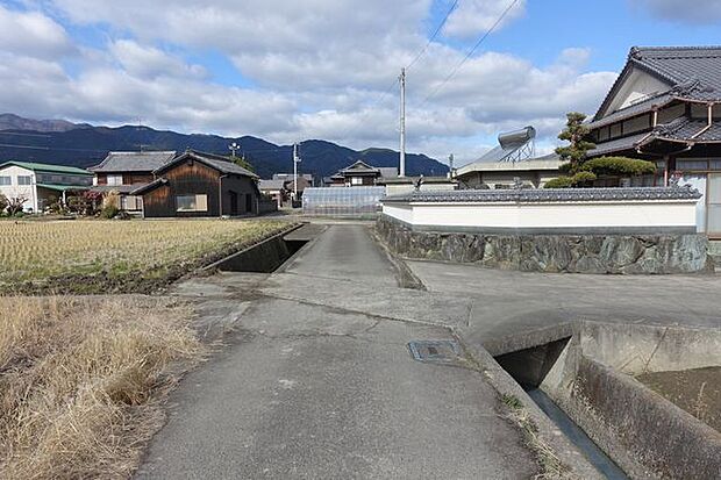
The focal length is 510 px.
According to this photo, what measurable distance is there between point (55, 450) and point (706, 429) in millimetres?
4369

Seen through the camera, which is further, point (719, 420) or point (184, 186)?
point (184, 186)

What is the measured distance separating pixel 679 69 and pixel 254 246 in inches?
638

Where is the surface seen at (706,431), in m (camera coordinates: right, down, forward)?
(2.49, 1.38, 3.65)

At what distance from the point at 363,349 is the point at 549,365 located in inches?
107

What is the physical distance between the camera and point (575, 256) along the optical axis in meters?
11.7

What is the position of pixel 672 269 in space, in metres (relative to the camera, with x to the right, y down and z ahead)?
(7.08, 0.66, 11.49)

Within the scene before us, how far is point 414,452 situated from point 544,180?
2470cm

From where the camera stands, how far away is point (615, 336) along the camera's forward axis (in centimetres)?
651

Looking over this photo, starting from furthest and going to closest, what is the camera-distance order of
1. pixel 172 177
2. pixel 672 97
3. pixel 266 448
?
pixel 172 177 → pixel 672 97 → pixel 266 448

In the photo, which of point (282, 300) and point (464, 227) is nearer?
point (282, 300)

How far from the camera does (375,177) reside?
72.0m

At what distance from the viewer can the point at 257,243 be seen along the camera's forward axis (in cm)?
1827

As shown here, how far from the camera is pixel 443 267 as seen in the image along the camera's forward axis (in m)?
12.0

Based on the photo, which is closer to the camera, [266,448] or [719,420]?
[266,448]

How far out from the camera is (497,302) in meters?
8.17

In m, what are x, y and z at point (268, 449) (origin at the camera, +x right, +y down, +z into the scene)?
(-0.61, 1.38, 3.35)

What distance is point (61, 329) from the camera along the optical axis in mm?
5914

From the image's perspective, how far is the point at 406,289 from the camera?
30.0ft

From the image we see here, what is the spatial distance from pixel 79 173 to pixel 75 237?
60619 millimetres

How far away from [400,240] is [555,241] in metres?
4.98

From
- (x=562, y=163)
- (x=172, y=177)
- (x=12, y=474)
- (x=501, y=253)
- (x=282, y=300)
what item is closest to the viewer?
(x=12, y=474)

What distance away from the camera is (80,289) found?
898 centimetres
